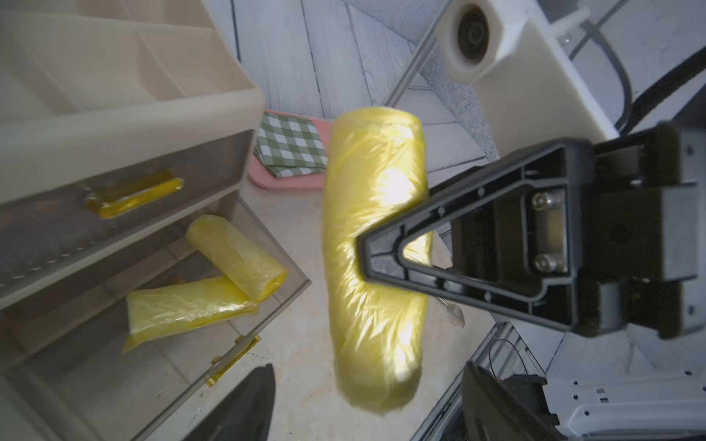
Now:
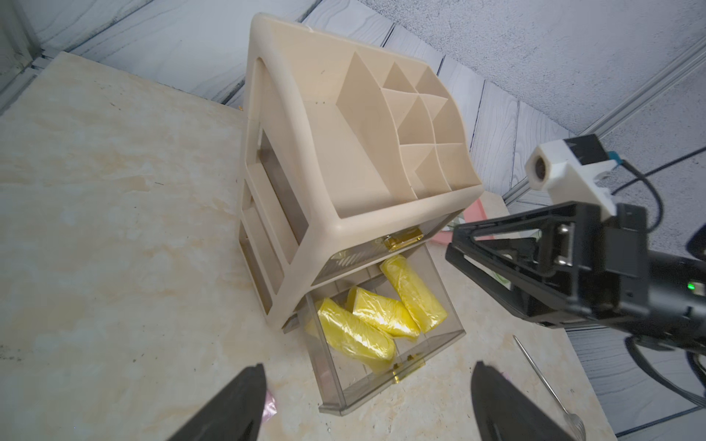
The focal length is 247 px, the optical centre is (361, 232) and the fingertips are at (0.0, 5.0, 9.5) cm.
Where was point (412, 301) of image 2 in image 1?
[233, 268]
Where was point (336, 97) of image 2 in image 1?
out of view
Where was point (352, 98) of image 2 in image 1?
out of view
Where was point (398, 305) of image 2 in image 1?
[216, 283]
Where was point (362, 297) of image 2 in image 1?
[143, 303]
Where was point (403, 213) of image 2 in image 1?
[49, 139]
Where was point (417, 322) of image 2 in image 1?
[247, 292]
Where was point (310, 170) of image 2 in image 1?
out of view
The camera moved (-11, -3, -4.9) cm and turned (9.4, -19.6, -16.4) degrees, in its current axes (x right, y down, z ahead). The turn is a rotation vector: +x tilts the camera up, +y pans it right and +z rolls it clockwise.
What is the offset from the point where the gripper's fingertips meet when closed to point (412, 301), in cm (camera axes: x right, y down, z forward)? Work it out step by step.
Match in image 1: (233, 268)
Lens distortion: small
Corrected for the turn = (233, 268) rotated by (-9.4, 19.6, 16.4) degrees = (315, 281)
Parallax in x = 315 − 412 = -97 px
Pixels from centre = 315 − 361 = -46 px
Depth = (focal length × move right − pixels from centre × move ahead) ÷ parallax = (247 × (-11) − (-46) × (-4.9)) ÷ (-97) = (-2717 − 225.4) ÷ (-97) = -2942.4 ÷ (-97) = 30.3 cm
Right of the camera ≈ 6.3 cm
Down from the camera ≈ 7.8 cm
From the fingertips = (right, down, depth) − fingertips = (6.3, 7.8, 30.3) − (0.0, 5.0, 9.5) = (6.3, 2.8, 20.8) cm
Between the fingers? no
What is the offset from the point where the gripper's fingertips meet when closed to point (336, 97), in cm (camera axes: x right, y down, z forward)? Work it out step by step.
Match in image 1: out of view, so can't triangulate
Depth ≈ 25.1 cm
Right of the camera ≈ -2.5 cm
Down from the camera ≈ -12.9 cm
From the fingertips = (right, down, depth) − fingertips = (-2.5, -12.9, 25.1) − (0.0, 5.0, 9.5) = (-2.5, -17.9, 15.6) cm
Between the fingers? no
